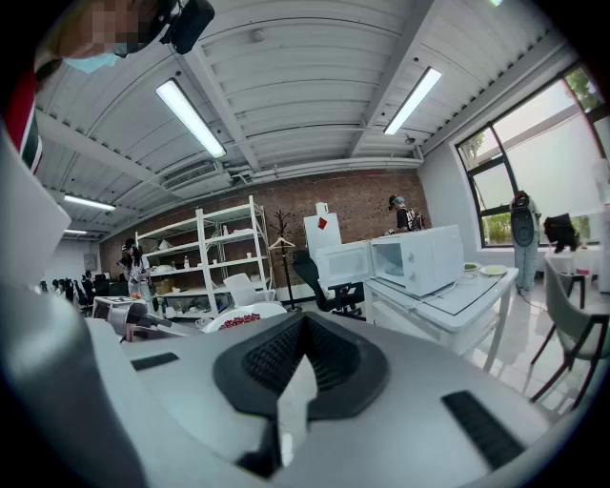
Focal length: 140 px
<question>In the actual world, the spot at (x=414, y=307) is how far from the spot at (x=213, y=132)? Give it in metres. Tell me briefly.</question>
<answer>About 2.50 meters.</answer>
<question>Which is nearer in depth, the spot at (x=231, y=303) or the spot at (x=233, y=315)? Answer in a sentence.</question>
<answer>That would be the spot at (x=233, y=315).</answer>
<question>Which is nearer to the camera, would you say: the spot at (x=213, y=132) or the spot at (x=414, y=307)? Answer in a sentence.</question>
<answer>The spot at (x=414, y=307) sits closer.</answer>
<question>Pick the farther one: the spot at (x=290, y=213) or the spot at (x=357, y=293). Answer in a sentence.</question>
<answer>The spot at (x=290, y=213) sits farther back.</answer>
